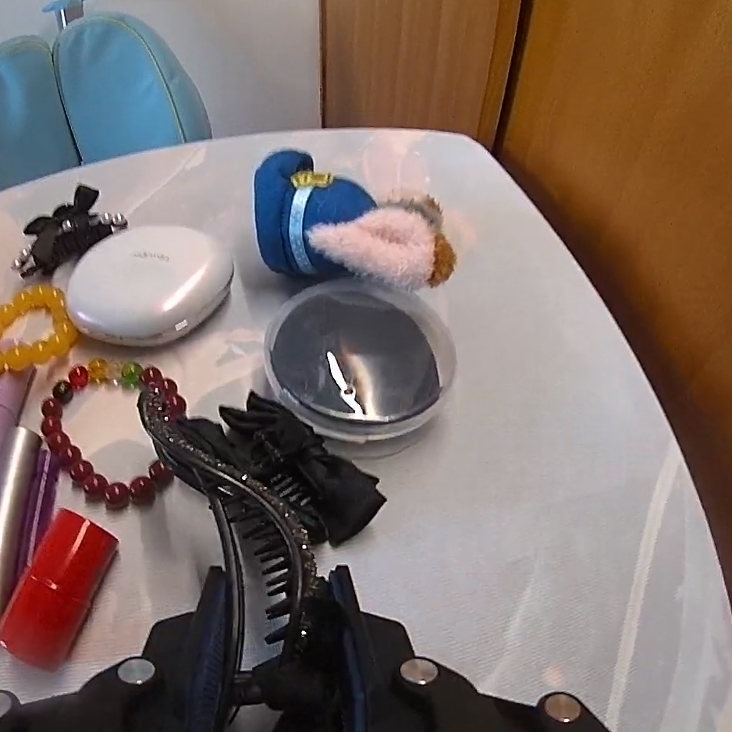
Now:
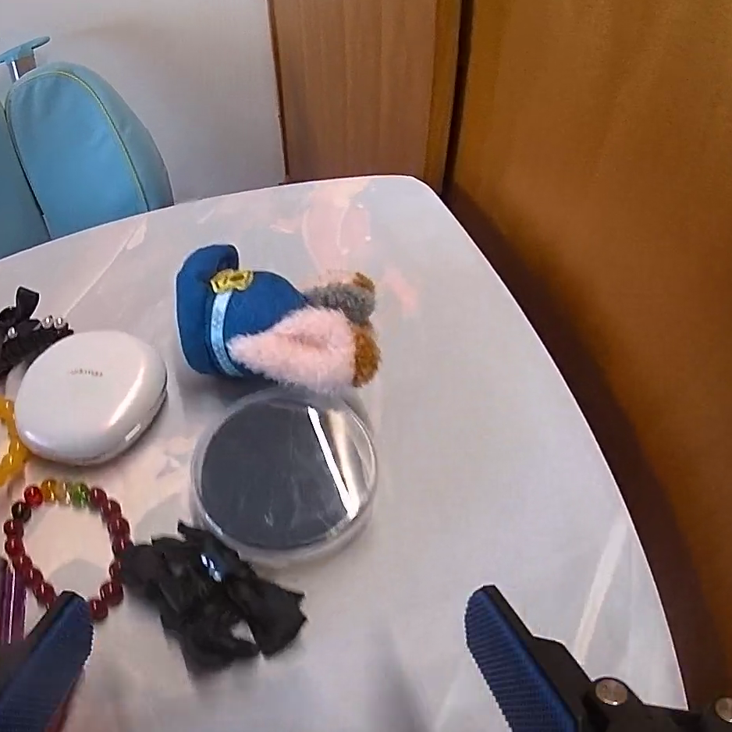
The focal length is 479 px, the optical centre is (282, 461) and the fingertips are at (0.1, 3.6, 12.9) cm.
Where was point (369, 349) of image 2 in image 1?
[447, 249]
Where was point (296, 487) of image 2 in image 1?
[374, 367]
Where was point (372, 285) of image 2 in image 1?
[439, 209]
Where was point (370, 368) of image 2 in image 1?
[447, 268]
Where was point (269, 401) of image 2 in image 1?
[342, 295]
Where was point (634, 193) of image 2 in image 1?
[682, 157]
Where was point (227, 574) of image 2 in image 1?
[300, 450]
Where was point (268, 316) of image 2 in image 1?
[350, 210]
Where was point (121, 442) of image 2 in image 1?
[182, 324]
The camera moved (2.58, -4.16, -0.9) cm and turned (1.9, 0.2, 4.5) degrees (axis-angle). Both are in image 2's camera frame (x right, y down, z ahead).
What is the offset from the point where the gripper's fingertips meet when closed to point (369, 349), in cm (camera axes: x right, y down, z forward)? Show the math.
In image 1: (447, 249)
Lens distortion: too large to triangulate
Depth by eye ≈ 19.0 cm
Right of the camera ≈ 3.6 cm
Down from the camera ≈ -4.6 cm
From the fingertips = (right, down, depth) − fingertips = (3.6, -4.6, 19.0) − (0.1, 3.6, 12.9) = (3.5, -8.2, 6.1) cm
Would closing now pinch that exact spot? no
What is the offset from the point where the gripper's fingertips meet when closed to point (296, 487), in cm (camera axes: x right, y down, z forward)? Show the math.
In image 1: (374, 367)
Lens distortion: small
With the camera's turn undone = (374, 367) rotated by (-1.9, -0.2, -4.5) degrees = (365, 377)
Shift in y = 377 − 487 = -110 px
Pixels from centre = 377 − 461 = -84 px
Depth = (focal length × move down − pixels from centre × move ahead) / shift = (479 × (-4.16) − (-84) × (-0.9)) / (-110) = (-1992.64 − 75.6) / (-110) = -2068.24 / (-110) = 18.8 cm
Right of the camera = (x − centre x) × depth / focal length = (296 − 282) × 18.8 / 479 = 0.5 cm
Down from the camera = (y − centre y) × depth / focal length = (487 − 461) × 18.8 / 479 = 1.0 cm
From the fingertips = (right, down, depth) − fingertips = (0.5, 1.0, 18.8) − (0.1, 3.6, 12.9) = (0.4, -2.6, 5.9) cm
Would closing now pinch that exact spot? no
